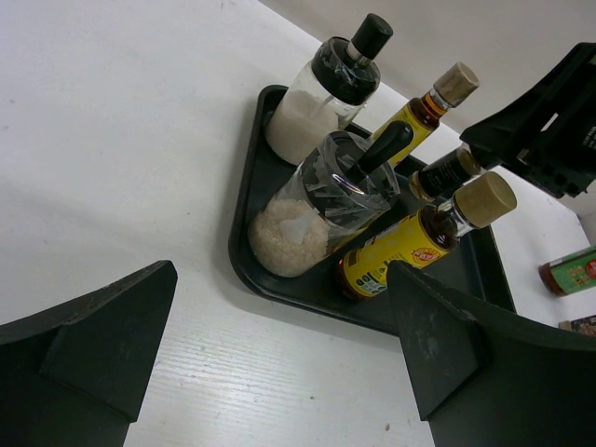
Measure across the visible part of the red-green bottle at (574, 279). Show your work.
Real span ≈ 5.2 cm
Edge pixels: (566, 256), (579, 292)
Apparent span = √((579 − 566)² + (292 − 256)²) = 38 px
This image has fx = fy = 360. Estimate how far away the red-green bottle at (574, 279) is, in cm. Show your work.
Distance = focal length × real span / apparent span = 360 × 5.2 / 38 = 49.3 cm
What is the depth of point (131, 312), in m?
0.11
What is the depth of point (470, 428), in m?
0.08
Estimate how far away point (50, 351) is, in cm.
7.6
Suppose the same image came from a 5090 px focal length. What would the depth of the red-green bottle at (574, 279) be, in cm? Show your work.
Distance = focal length × real span / apparent span = 5090 × 5.2 / 38 = 696.5 cm
